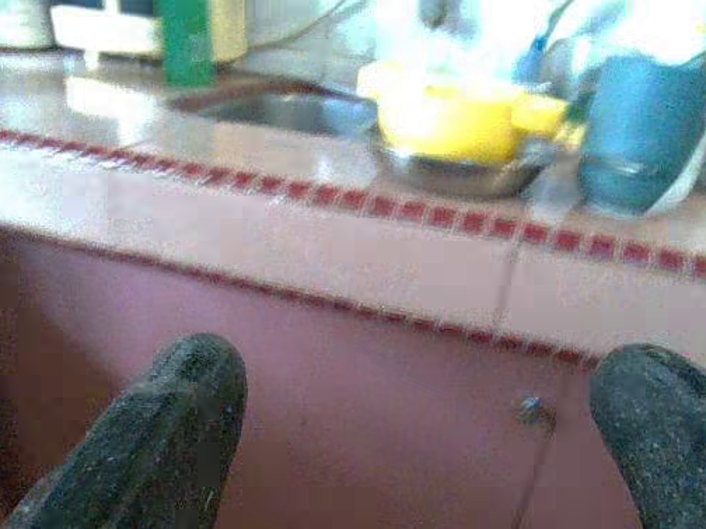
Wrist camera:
What's the actual width across the blue-grey cup?
Options: 13.3cm | 6.8cm | 1.8cm | 3.4cm
Answer: 6.8cm
What's the range from the camera to the blue-grey cup?
Options: 24.3cm | 16.6cm | 35.5cm
Answer: 35.5cm
